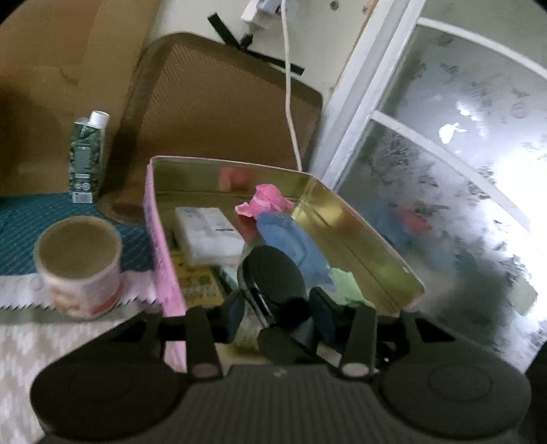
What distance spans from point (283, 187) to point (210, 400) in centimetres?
41.9

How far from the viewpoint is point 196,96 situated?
1.076 feet

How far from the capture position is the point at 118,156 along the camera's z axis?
326mm

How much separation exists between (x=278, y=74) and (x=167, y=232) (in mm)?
311

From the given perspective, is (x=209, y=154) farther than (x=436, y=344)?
Yes

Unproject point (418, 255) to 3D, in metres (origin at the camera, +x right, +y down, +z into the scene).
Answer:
(0.266, 0.042, 0.435)

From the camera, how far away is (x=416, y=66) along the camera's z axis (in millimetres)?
379

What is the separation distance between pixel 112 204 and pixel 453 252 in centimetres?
55.4

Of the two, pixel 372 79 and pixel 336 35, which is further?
pixel 372 79

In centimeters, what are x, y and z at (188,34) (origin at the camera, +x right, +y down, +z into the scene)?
(-13.4, -29.2, 26.8)

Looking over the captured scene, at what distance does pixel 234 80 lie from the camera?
0.338 meters

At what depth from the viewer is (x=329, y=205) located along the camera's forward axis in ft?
1.428

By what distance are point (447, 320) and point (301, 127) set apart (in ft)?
1.521

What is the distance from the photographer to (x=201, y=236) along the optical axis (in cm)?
23.9

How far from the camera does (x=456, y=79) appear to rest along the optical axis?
321mm

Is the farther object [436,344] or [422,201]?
[422,201]

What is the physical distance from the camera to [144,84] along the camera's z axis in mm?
282

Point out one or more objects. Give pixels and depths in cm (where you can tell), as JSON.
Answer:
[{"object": "pink tin box", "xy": [161, 239], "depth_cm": 19.1}, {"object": "brown board", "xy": [219, 109], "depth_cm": 35.9}, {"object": "white cable", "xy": [288, 99]}, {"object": "white packet", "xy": [209, 232], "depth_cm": 24.9}, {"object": "green carton", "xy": [87, 154], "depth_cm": 24.9}, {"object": "round pink-and-white can", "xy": [79, 266], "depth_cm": 14.8}]
